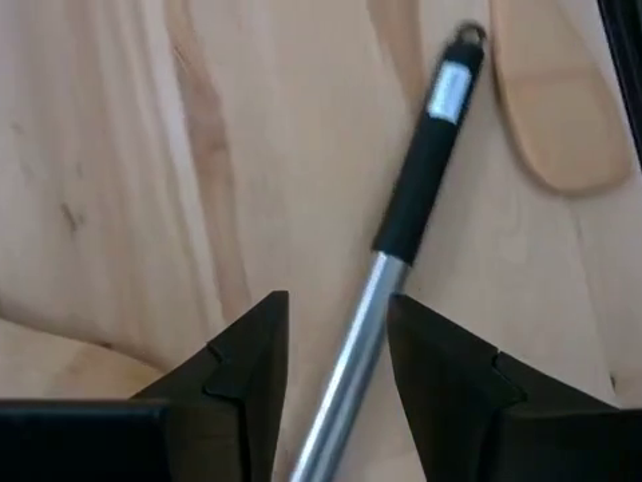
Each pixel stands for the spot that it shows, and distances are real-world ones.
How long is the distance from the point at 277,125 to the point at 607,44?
7.82 inches

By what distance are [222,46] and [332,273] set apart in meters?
0.116

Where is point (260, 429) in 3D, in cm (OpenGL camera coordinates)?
(-1.0, -3.0, -6.9)

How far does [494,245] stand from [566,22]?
13.8cm

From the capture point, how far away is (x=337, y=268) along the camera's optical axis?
0.201 meters

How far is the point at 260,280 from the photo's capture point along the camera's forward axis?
0.626 feet

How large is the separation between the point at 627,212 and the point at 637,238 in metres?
0.016

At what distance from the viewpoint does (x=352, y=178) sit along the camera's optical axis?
8.17 inches

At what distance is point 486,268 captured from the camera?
22.3 centimetres

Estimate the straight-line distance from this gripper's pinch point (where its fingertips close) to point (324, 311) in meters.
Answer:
0.089

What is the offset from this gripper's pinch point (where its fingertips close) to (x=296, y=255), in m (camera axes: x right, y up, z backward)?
(-0.016, 0.014, -0.087)

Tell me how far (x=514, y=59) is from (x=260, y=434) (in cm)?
23.7

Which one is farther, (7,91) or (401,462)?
(401,462)

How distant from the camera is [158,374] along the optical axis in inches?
6.75

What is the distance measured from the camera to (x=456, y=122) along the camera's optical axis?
0.213 m

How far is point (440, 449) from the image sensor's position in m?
0.078

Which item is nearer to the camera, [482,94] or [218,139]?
[218,139]

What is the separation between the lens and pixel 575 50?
0.250m

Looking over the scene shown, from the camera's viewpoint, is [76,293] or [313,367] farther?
[313,367]

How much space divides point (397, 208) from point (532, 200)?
0.083m

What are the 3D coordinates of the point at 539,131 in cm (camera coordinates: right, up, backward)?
(11.5, 5.7, -23.3)

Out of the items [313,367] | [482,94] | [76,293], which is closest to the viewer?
[76,293]

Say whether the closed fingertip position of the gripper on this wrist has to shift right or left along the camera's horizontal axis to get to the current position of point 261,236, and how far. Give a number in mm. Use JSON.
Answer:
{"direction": "left", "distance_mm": 32}

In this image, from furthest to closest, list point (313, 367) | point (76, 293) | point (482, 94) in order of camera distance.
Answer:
point (482, 94)
point (313, 367)
point (76, 293)

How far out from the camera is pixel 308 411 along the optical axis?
191 millimetres

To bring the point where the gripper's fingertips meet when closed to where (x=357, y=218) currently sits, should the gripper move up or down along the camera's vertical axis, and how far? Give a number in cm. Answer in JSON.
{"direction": "up", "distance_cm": 3.1}

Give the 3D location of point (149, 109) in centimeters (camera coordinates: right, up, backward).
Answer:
(-7.5, 5.7, -18.5)
